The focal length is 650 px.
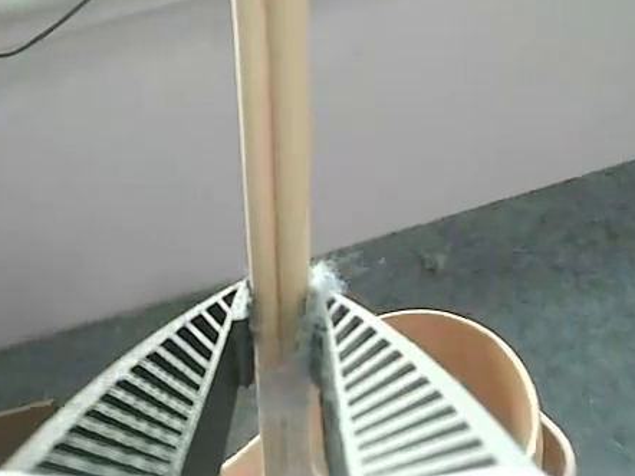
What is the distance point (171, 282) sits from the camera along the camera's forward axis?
516 millimetres

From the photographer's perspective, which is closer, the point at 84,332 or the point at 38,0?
the point at 38,0

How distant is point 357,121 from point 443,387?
0.379 meters

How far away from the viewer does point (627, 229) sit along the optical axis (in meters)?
0.506

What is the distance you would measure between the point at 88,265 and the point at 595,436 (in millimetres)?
357

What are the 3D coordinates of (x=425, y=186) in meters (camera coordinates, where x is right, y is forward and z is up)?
(0.086, 0.519, 0.041)

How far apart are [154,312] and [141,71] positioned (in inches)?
8.03

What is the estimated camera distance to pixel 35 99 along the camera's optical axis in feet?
1.305

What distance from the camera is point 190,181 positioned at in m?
0.463

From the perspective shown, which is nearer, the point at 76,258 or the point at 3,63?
the point at 3,63

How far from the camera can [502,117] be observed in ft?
1.624

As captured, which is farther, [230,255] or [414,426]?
[230,255]

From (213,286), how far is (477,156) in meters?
0.235

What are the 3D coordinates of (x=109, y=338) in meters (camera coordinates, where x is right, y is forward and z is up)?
(-0.162, 0.505, -0.078)

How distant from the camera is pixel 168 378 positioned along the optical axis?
10.4 cm

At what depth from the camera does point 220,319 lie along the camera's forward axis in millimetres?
126

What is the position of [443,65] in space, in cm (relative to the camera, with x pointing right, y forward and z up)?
(8.8, 45.4, 12.1)

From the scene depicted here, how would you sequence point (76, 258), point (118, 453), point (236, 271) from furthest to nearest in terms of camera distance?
point (236, 271) → point (76, 258) → point (118, 453)

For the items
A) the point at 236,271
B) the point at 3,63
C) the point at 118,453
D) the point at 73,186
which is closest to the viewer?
the point at 118,453

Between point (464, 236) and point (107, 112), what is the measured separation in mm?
291

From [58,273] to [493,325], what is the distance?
0.319 m

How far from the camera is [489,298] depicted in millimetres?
475

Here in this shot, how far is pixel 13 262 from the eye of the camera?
468 mm
